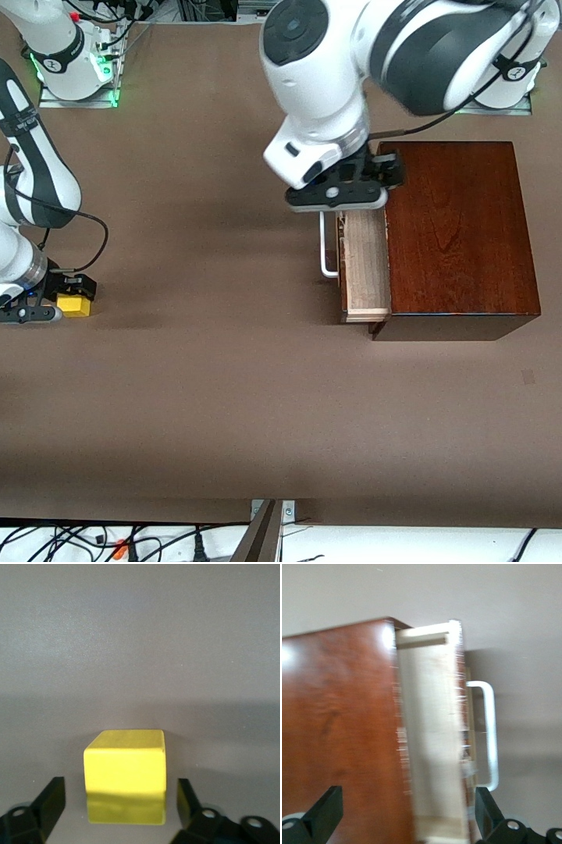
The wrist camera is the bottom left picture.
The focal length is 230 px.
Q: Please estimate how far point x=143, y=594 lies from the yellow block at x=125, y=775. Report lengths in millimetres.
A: About 129 millimetres apart.
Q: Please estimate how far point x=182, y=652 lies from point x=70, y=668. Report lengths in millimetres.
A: About 88 millimetres apart.
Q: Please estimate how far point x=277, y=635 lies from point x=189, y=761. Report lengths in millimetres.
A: About 114 millimetres apart.
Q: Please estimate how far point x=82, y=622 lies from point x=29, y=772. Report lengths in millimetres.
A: About 133 millimetres apart.
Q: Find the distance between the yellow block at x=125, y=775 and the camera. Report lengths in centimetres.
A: The yellow block at x=125, y=775 sits about 13.5 centimetres away.
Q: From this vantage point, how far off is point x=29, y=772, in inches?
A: Approximately 7.6 inches.
